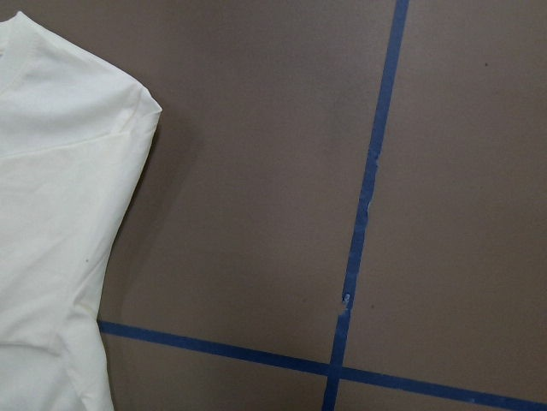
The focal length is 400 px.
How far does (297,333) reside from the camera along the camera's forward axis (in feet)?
1.048

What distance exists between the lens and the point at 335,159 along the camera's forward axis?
0.320 metres

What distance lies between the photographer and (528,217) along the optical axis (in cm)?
31.3

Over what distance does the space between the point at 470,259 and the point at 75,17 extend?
1.250 feet

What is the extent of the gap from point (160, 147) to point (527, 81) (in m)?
0.301

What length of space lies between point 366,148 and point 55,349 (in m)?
0.302

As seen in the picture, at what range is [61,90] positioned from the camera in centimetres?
33.1

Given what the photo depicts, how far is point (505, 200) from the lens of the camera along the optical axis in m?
0.314

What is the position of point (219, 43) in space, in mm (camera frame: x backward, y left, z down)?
(-326, 46, -133)

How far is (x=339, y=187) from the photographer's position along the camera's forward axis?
1.049 feet

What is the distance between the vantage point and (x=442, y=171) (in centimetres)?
31.7

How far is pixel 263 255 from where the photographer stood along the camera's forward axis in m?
0.321

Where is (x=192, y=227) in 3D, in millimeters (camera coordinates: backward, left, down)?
(-324, 67, 19)

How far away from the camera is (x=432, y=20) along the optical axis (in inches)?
12.53

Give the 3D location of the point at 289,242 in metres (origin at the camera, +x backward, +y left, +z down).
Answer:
(-0.321, -0.012, 0.031)

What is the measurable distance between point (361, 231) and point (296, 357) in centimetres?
11.5

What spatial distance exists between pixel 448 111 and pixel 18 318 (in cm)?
38.9

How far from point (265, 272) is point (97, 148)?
174 millimetres
